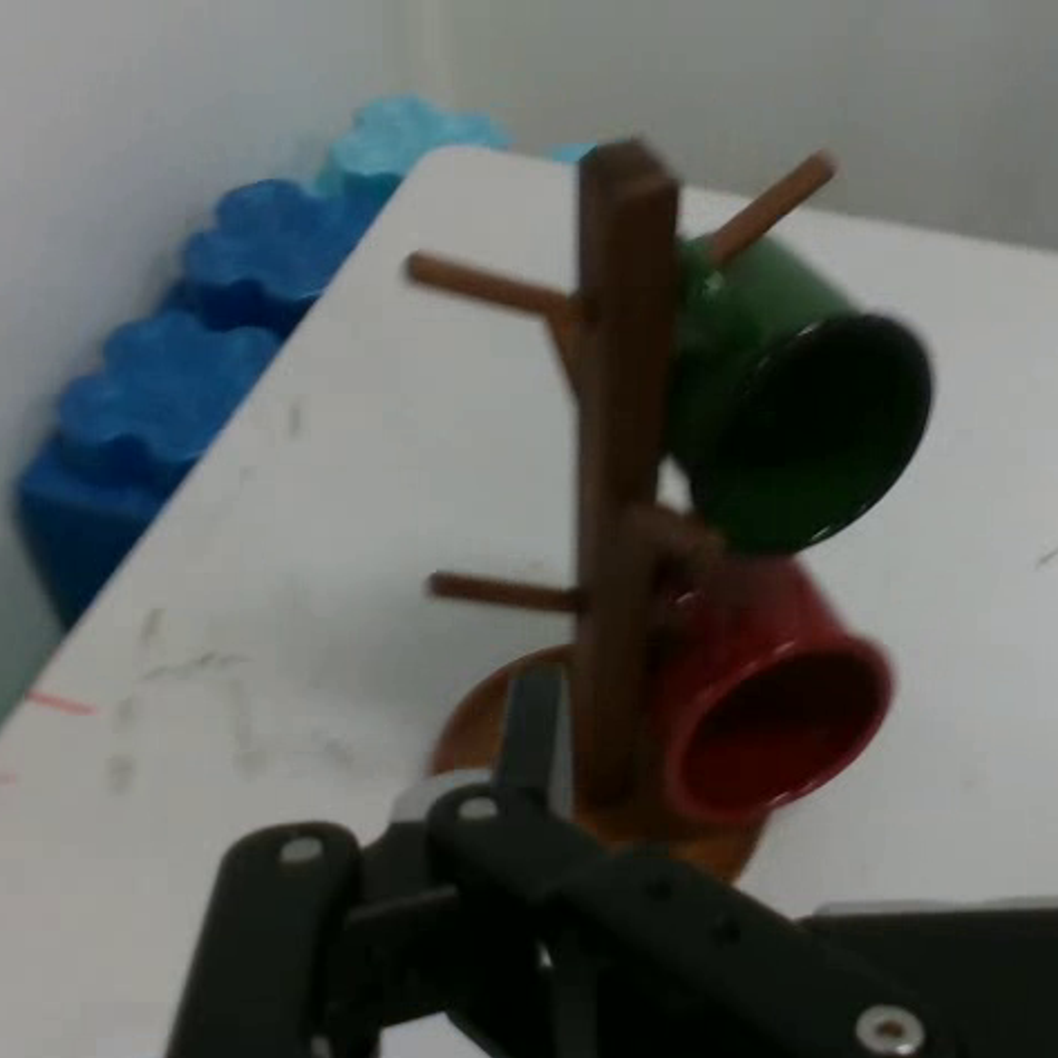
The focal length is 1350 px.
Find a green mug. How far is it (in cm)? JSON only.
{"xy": [797, 403], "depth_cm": 45.5}
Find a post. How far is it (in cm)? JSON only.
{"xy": [625, 493], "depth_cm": 43.6}
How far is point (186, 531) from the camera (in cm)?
68.7
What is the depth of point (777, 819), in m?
0.583
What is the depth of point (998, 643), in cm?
65.2
